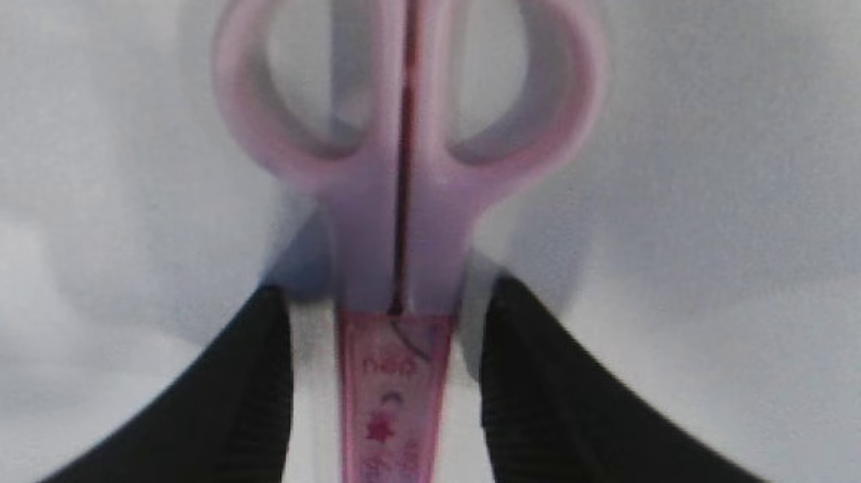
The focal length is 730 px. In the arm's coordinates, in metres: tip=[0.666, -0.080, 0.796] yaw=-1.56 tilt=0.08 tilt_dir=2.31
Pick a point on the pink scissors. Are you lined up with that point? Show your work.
Pink scissors: pixel (402, 199)
Spot straight below the gripper: (382, 305)
Gap right in the picture ≈ 0.002 m
Gap up in the picture ≈ 0.022 m
Picture right, in the arm's axes = (cos(yaw), sin(yaw)) = (cos(-1.56), sin(-1.56)) = (0.011, -1.000)
Picture up, in the arm's axes = (-sin(yaw), cos(yaw)) = (1.000, 0.011)
Move = gap right × picture right + gap up × picture up = 0.002 × (0.011, -1.000) + 0.022 × (1.000, 0.011) = (0.022, -0.002) m
Target = tip + move = (0.666, -0.080) + (0.022, -0.002) = (0.688, -0.082) m
Length of the move = √(0.022² + (-0.002)²) = 0.022 m
Lined up (within 0.02 m)? 0.022 ≥ 0.02, so no
